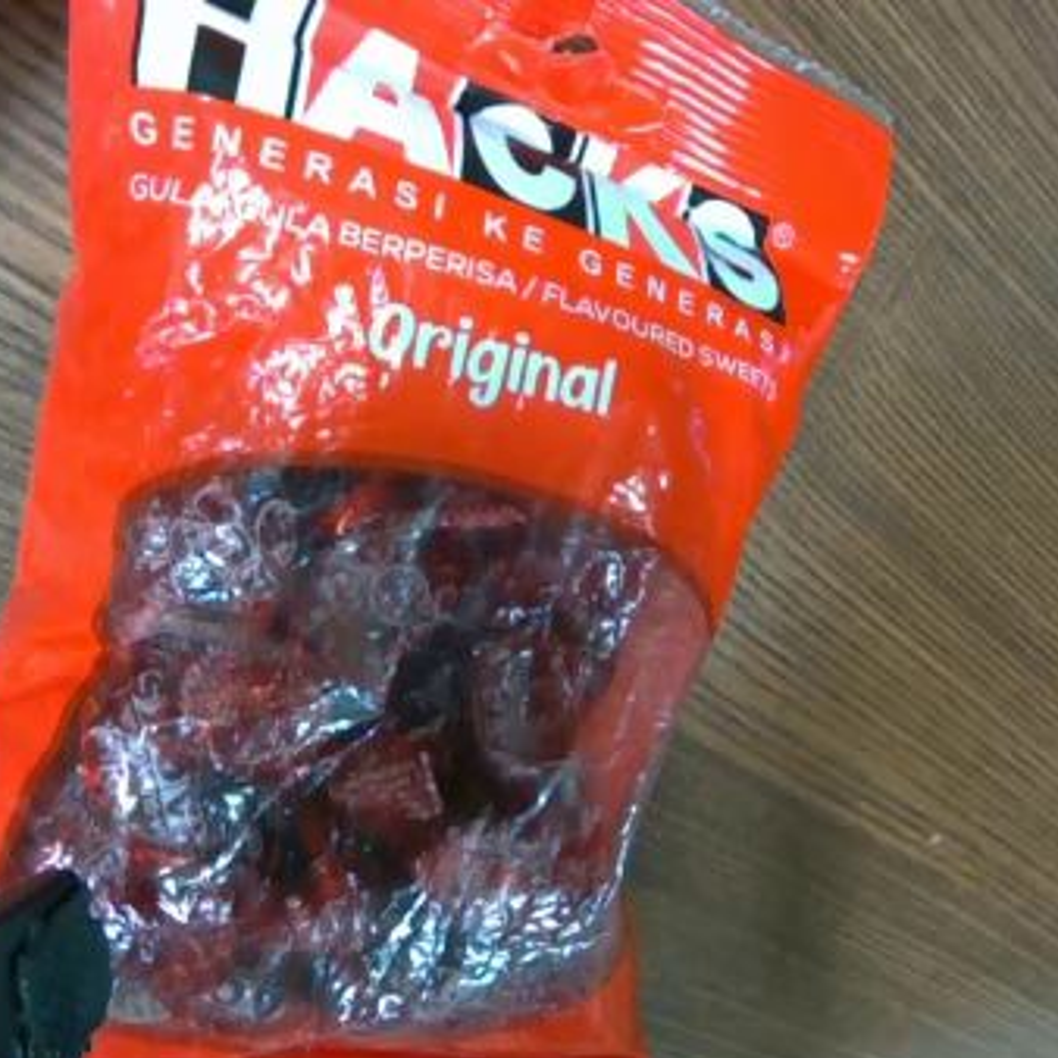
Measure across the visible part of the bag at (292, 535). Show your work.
Real size ≈ 8.5 cm
Edge pixels: (29, 492), (720, 606)
Apparent size = √((720 - 29)² + (606 - 492)²) = 700 px
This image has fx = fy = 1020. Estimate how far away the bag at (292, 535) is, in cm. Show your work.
Depth = focal length × real size / apparent size = 1020 × 8.5 / 700 = 12.4 cm
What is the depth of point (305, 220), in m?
0.107
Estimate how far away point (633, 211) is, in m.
0.126
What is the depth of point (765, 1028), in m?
0.226
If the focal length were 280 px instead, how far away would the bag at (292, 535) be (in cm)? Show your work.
Depth = focal length × real size / apparent size = 280 × 8.5 / 700 = 3.4 cm
